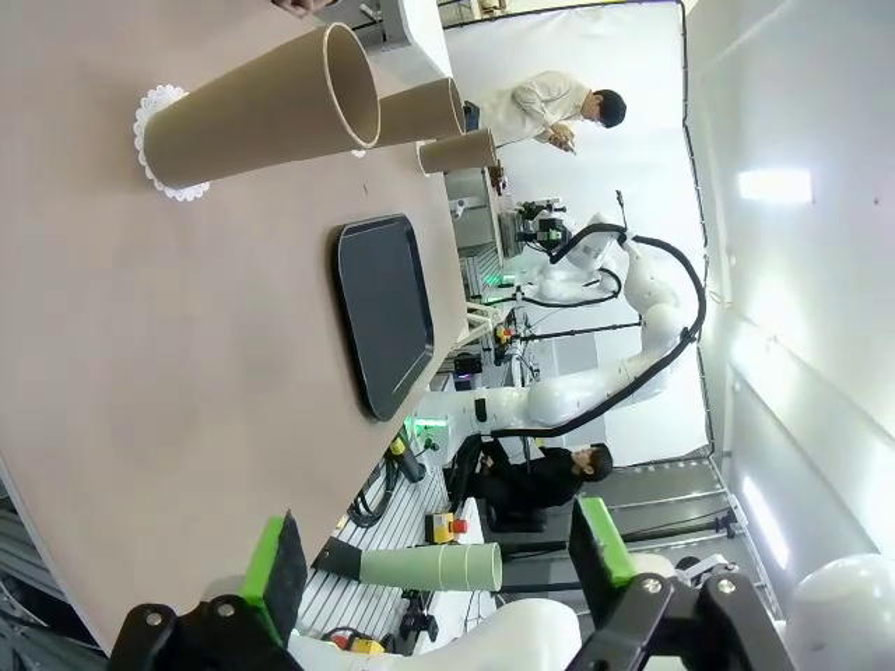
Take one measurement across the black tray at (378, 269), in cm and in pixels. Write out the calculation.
True span: about 25.9 cm
Edges: (367, 222), (402, 400)
Apparent span = sqrt((402 - 367)^2 + (400 - 222)^2) = 181 px
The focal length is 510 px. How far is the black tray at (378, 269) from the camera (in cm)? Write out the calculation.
Distance = focal length * true span / apparent span = 510 * 25.9 / 181 = 73.0 cm
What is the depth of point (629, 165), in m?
3.17
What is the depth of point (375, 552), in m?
0.87
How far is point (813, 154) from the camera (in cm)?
213.4
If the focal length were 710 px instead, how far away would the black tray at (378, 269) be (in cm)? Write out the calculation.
Distance = focal length * true span / apparent span = 710 * 25.9 / 181 = 101.6 cm
